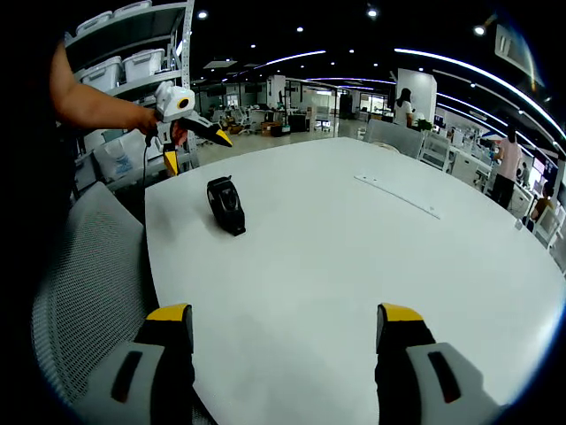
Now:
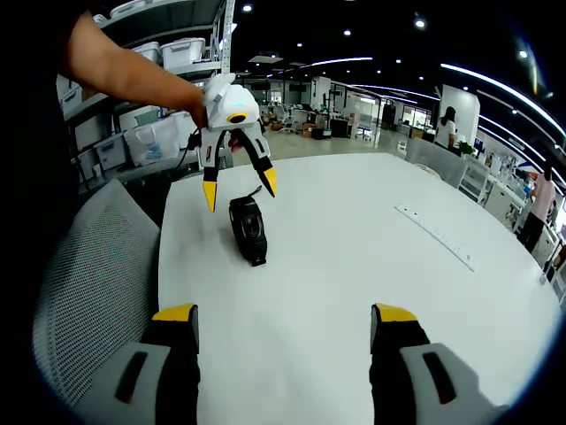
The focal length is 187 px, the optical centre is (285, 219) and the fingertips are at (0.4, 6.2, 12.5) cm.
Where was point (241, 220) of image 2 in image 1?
[220, 195]
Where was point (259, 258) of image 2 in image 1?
[240, 227]
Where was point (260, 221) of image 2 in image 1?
[236, 195]
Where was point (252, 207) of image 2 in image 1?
[227, 183]
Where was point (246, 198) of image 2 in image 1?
[221, 178]
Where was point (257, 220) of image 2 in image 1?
[234, 193]
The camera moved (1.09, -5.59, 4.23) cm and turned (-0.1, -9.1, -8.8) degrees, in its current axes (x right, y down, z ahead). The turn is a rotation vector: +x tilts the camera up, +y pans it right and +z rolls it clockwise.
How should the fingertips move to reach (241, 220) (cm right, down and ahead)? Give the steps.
Match in image 1: (220, 195)
Lens distortion: too large to triangulate
Depth ≈ 27.5 cm
Right of the camera = (x - centre x) * depth / focal length = (241 - 285) * 27.5 / 187 = -6.5 cm
Down from the camera = (y - centre y) * depth / focal length = (220 - 219) * 27.5 / 187 = 0.1 cm
From the fingertips = (right, down, depth) - fingertips = (-6.5, 0.1, 27.5) - (0.4, 6.2, 12.5) = (-6.9, -6.1, 15.0) cm
Is that point where the fingertips would close? no
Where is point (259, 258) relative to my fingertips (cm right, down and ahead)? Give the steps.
Match in image 1: (240, 227)
Lens distortion: small
With the camera's turn undone = (240, 227) rotated by (0.1, 9.1, 8.8) degrees = (270, 222)
Shift in y = 222 - 258 = -36 px
Pixels from centre = 222 - 219 = 3 px
Depth = (focal length * move down - pixels from centre * move ahead) / shift = (187 * (-5.59) - 3 * 4.23) / (-36) = (-1045.33 - 12.69) / (-36) = -1058.02 / (-36) = 29.4 cm
Right of the camera ≈ -4.1 cm
Down from the camera ≈ 6.3 cm
From the fingertips = (right, down, depth) - fingertips = (-4.1, 6.3, 29.4) - (0.4, 6.2, 12.5) = (-4.5, 0.1, 16.9) cm
Is that point where the fingertips would close? no
